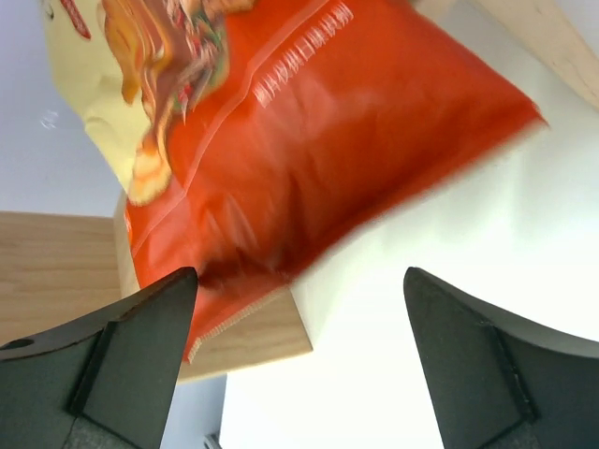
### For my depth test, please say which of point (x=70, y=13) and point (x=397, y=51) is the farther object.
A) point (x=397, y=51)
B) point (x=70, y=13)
B

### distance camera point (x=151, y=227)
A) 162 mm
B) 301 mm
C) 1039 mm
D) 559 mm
A

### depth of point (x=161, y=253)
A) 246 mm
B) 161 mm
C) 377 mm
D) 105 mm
B

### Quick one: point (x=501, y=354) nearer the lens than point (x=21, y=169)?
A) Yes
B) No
A

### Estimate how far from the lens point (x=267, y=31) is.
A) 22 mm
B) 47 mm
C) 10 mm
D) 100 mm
D

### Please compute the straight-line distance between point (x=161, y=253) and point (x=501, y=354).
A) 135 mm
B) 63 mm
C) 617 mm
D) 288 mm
A

